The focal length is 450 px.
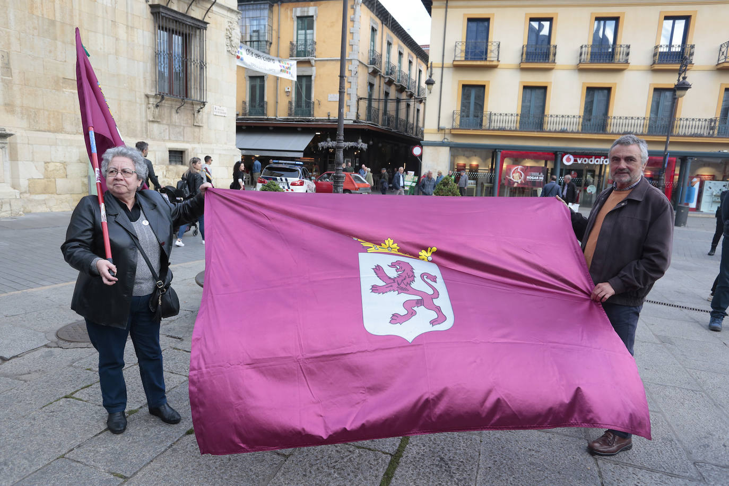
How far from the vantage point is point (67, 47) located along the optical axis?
11.4 meters

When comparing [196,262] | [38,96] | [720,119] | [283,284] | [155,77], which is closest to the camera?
[283,284]

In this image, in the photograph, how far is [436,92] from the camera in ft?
80.1

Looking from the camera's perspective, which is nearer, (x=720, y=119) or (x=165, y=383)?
(x=165, y=383)

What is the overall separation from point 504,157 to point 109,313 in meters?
24.1

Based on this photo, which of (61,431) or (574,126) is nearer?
(61,431)

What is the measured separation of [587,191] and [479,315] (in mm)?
24335

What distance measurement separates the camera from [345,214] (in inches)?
116

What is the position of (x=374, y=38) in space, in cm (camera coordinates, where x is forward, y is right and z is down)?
(3081, 70, -1386)

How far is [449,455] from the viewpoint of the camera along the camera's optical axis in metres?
2.71

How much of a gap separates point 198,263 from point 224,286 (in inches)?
209

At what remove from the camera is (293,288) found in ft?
8.27

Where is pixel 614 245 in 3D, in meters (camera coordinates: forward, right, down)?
(2.81, 1.55, 0.01)

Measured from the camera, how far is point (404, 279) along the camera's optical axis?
267 cm

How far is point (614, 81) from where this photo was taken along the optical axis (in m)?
22.8

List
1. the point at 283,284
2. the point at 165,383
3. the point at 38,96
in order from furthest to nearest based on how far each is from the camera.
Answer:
1. the point at 38,96
2. the point at 165,383
3. the point at 283,284

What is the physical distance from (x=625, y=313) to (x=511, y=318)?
0.85 metres

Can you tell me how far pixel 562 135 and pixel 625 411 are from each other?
23.6m

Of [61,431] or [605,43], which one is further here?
[605,43]

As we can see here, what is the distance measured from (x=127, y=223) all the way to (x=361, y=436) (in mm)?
1784

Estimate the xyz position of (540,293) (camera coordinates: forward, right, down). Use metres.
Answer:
(2.77, 1.07, 0.31)

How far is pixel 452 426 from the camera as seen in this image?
218cm

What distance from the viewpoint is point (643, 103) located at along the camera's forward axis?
74.4 feet
